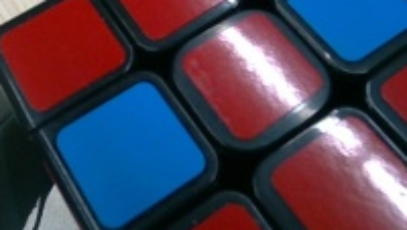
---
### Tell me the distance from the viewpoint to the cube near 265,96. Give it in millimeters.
63mm

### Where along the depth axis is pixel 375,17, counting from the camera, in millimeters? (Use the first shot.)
66mm

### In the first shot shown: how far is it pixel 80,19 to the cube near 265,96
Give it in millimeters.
31mm

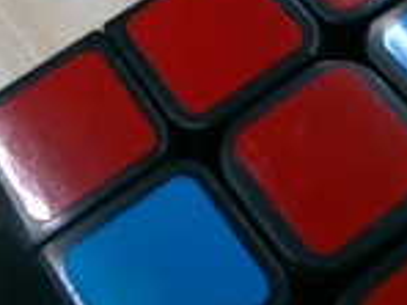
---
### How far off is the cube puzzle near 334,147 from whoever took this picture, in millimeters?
56mm

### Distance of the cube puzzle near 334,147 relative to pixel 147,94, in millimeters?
20mm

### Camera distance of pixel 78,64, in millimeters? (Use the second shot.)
64mm

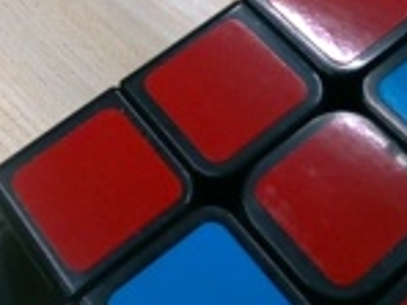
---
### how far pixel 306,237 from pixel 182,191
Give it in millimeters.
13mm

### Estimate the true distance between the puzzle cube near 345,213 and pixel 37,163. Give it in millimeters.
31mm

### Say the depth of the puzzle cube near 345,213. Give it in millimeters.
55mm

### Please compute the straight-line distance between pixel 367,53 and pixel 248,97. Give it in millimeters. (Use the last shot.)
13mm

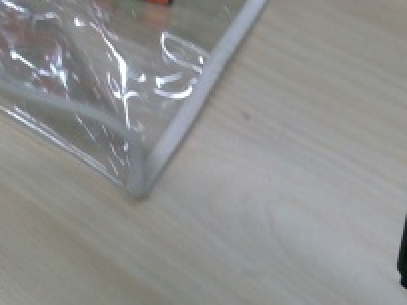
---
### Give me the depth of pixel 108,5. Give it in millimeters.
281mm

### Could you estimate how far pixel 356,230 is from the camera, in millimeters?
228mm

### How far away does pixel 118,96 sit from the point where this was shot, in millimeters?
249mm

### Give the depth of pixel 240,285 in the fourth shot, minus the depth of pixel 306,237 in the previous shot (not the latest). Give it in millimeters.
153mm

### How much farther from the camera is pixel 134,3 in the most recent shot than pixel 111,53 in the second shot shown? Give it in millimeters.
221mm

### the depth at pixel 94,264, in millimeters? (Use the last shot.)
203mm

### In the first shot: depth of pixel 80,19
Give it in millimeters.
67mm

